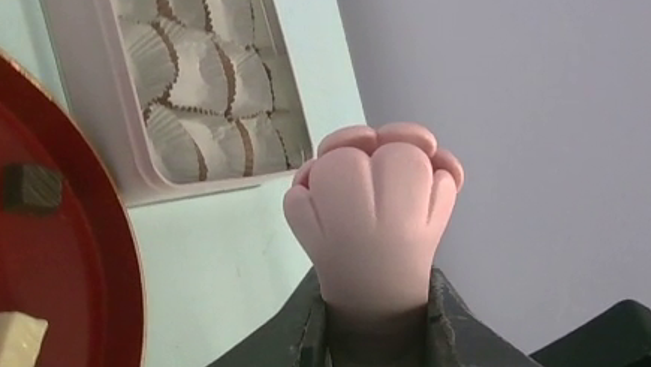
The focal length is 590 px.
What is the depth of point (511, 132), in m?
0.752
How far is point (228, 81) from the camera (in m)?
0.466
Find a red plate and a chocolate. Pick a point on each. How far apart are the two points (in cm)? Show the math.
Red plate: pixel (66, 268), depth ≈ 34.0 cm
Chocolate: pixel (32, 189), depth ≈ 31.7 cm
Offset in the image plane ≈ 4.6 cm
Depth offset = 34.0 − 31.7 = 2.3 cm
Straight-line distance = √(offset in the image plane² + depth offset²) = √(4.6² + 2.3²) = 5.1 cm
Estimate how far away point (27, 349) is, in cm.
29.6
